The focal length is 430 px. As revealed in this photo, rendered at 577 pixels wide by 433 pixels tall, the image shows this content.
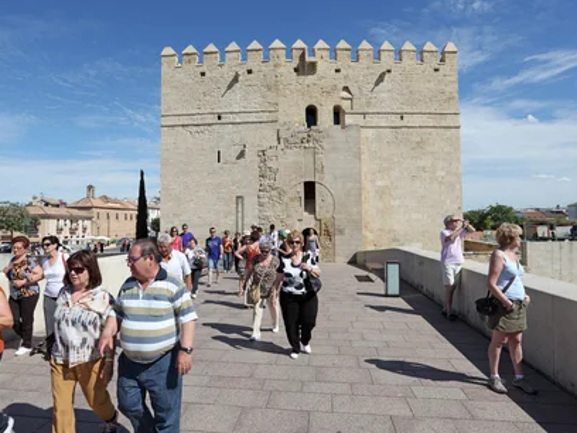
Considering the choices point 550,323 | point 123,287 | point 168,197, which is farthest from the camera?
point 168,197

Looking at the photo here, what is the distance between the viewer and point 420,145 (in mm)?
24397

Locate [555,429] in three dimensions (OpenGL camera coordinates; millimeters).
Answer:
(2131, -1708, -3647)

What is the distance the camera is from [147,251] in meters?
2.83

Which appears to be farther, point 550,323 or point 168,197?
point 168,197

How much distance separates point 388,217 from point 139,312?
22.3 metres

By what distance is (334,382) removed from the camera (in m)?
4.68

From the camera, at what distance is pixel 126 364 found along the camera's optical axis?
9.31 ft

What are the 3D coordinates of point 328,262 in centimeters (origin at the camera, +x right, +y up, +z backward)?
(194, -225, -2142)

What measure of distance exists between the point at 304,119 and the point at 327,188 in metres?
4.77

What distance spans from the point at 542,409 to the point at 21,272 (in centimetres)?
596

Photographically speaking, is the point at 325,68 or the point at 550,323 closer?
the point at 550,323

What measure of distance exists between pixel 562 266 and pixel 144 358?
76.2 feet

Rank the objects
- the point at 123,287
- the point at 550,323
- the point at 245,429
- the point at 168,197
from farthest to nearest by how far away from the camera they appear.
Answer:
1. the point at 168,197
2. the point at 550,323
3. the point at 245,429
4. the point at 123,287

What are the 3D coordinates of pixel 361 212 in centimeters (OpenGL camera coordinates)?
(356, 20, -2159)

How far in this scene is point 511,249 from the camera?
4511 millimetres

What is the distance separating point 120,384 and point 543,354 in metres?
4.37

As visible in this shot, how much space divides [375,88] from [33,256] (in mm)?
21772

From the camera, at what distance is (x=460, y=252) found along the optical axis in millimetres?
7424

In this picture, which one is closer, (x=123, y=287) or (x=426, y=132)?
(x=123, y=287)

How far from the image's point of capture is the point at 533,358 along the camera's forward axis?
5.05 metres

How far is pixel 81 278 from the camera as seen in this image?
9.58 ft

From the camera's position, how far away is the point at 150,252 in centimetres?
283
